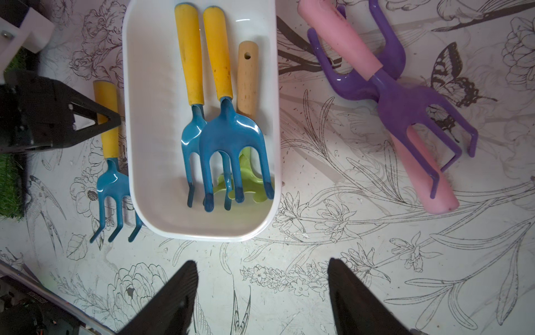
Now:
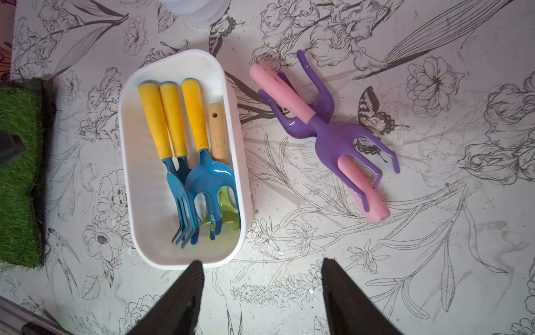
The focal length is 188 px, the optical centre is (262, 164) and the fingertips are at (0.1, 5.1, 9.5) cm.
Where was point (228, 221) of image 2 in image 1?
[247, 191]
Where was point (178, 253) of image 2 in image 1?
[183, 221]
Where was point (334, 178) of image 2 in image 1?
[386, 154]
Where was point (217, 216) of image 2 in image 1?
[237, 182]
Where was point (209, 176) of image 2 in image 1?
[231, 133]
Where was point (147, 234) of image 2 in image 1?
[149, 194]
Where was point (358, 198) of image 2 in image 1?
[429, 180]
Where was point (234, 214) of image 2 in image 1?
[256, 184]
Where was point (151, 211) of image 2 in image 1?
[155, 169]
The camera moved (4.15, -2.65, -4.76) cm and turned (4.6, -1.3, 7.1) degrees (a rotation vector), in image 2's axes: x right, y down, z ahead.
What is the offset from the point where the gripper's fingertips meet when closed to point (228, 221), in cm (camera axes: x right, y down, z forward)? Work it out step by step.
In image 1: (247, 191)
Lens distortion: small
With the camera's turn undone = (247, 191) rotated by (-4.6, 1.3, -7.1) degrees = (256, 208)
Shift in x = 256 - 228 = 28 px
Pixels from centre = 256 - 262 = -6 px
Depth = (focal length * move right - pixels from centre * move ahead) / shift = (188 * 4.15 - (-6) * (-4.76)) / 28 = (780.2 - 28.56) / 28 = 751.64 / 28 = 26.8 cm
Right of the camera ~ -4.9 cm
Down from the camera ~ 7.5 cm
From the fingertips = (right, down, depth) - fingertips = (-4.9, 7.5, 26.8) - (0.1, 5.1, 9.5) = (-5.0, 2.4, 17.3) cm
Between the fingers? no
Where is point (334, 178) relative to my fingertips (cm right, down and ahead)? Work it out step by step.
In image 1: (386, 154)
Lens distortion: small
With the camera's turn undone = (386, 154) rotated by (-4.6, 1.3, -7.1) degrees = (390, 153)
Shift in x = 390 - 334 = 56 px
Pixels from centre = 390 - 262 = 128 px
Depth = (focal length * move right - pixels from centre * move ahead) / shift = (188 * 4.15 - 128 * (-4.76)) / 56 = (780.2 - (-609.28)) / 56 = 1389.48 / 56 = 24.8 cm
Right of the camera ~ 9.4 cm
Down from the camera ~ 1.7 cm
From the fingertips = (right, down, depth) - fingertips = (9.4, 1.7, 24.8) - (0.1, 5.1, 9.5) = (9.3, -3.4, 15.3) cm
Between the fingers? no
